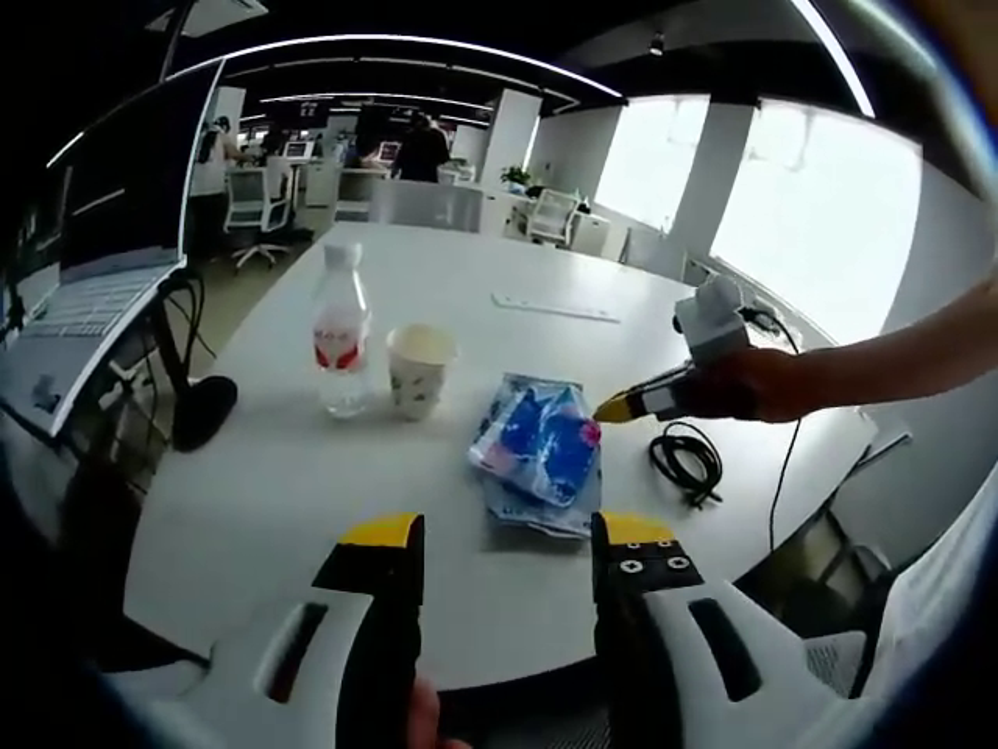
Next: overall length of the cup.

0.097 m

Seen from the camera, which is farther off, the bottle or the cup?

The cup

